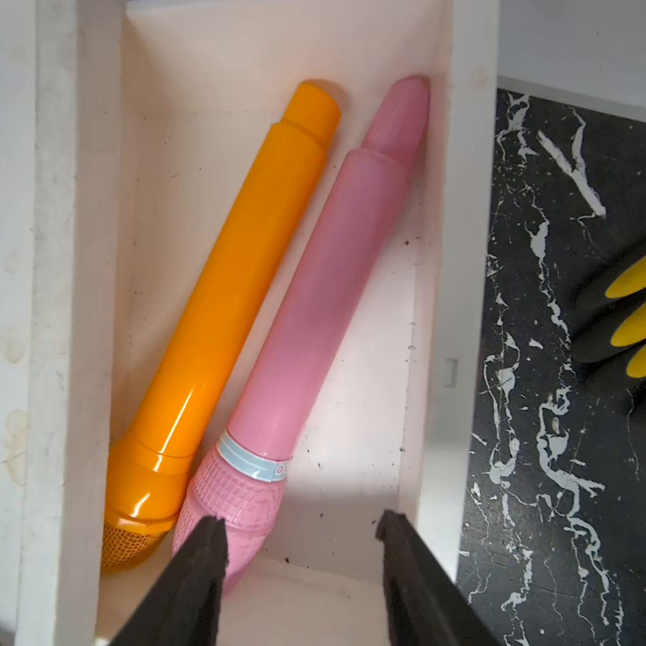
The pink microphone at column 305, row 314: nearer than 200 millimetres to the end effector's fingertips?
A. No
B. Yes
B
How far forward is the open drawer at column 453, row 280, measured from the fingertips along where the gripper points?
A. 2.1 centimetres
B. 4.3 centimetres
B
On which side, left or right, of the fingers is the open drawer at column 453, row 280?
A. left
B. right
B
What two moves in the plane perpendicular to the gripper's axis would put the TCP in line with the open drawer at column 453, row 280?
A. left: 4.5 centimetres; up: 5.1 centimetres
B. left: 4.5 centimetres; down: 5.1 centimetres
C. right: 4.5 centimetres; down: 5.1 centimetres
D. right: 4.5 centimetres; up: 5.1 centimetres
D
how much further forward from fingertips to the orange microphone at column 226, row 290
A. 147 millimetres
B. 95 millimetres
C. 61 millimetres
B
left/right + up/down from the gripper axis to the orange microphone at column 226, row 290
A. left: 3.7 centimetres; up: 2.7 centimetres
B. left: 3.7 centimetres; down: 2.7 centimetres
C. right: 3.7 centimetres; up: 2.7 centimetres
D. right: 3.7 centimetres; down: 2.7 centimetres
A
